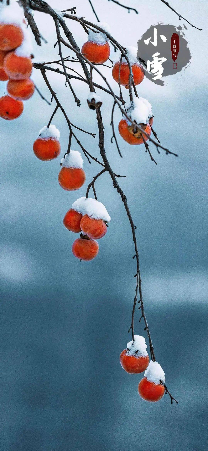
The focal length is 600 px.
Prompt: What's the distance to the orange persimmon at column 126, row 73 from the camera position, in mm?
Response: 1030 mm

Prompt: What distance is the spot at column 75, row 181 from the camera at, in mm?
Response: 1061 mm

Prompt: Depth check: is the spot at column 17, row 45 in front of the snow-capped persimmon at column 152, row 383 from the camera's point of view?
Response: yes

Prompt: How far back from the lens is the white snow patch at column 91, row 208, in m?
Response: 1.059 m

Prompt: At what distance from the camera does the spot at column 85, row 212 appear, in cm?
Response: 106.4 cm

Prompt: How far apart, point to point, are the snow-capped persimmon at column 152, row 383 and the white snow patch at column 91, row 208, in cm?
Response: 33.4 cm

